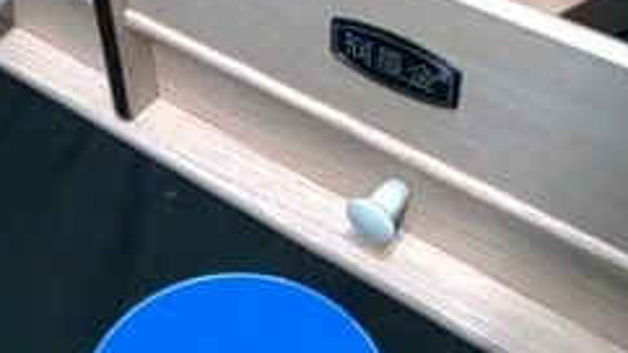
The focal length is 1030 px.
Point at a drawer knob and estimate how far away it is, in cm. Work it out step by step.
Location: (374, 216)
Opposite edges: (355, 230), (409, 199)
Span in pixels = sqrt((409 - 355)**2 + (230 - 199)**2) = 62 px
Actual span ~ 1.4 cm
Depth = focal length * actual span / span in pixels = 1030 * 1.4 / 62 = 23.3 cm
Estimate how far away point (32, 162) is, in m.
0.290
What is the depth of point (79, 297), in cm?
25.7
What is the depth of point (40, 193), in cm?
28.2
